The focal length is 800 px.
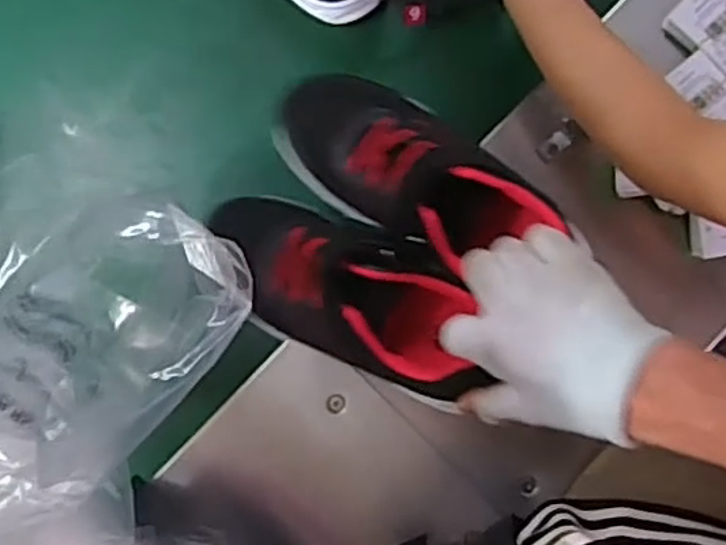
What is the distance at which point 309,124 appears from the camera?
1.791 ft

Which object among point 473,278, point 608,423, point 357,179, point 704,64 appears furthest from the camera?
point 704,64

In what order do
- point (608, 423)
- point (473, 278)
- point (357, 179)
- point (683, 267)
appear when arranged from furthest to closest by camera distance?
point (683, 267), point (357, 179), point (473, 278), point (608, 423)

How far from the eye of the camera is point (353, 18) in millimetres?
656

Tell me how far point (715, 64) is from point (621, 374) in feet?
1.097

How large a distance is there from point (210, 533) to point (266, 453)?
0.283 metres

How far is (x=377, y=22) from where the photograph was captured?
67.9 centimetres

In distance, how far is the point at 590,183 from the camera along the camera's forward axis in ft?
2.559

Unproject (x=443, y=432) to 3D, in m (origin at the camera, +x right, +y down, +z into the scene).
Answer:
(0.065, 0.129, 0.653)

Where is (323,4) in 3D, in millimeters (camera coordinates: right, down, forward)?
(-32, -219, 651)

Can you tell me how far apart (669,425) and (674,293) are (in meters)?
0.411

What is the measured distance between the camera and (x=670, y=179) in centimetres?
51.7

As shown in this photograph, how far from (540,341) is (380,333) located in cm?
12.1

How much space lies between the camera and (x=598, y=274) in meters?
0.456

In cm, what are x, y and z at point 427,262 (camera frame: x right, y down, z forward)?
(4.0, -0.7, 49.8)

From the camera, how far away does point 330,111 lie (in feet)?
1.774

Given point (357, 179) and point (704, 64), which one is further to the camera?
point (704, 64)

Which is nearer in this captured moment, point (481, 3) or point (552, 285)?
point (552, 285)

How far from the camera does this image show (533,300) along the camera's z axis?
1.464 feet

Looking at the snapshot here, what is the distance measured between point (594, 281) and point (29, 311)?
0.343 m

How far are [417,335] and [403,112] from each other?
0.485 feet

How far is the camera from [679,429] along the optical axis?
1.340ft
